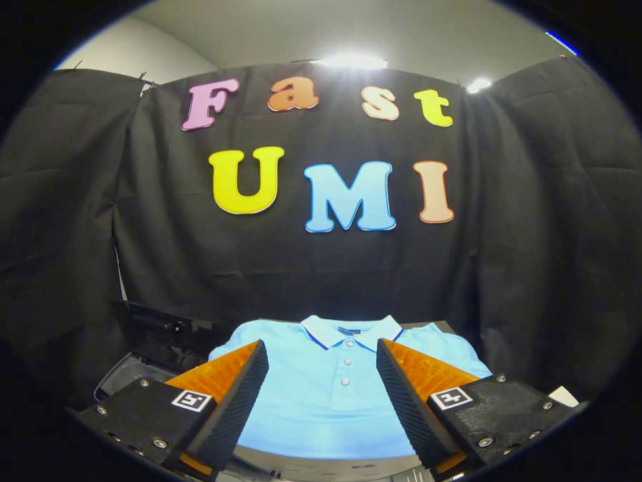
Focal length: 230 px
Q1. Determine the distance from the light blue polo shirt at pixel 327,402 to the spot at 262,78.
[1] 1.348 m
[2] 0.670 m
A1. 1

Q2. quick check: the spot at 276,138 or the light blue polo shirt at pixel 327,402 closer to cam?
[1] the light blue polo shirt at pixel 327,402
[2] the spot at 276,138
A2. 1

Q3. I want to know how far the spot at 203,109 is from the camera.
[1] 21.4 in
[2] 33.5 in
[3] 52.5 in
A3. 2

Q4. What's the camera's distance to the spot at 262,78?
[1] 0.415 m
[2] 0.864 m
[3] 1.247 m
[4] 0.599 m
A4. 2

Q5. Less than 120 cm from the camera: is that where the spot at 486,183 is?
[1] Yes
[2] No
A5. 1

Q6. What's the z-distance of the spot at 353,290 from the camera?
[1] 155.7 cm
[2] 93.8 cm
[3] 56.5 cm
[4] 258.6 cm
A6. 2

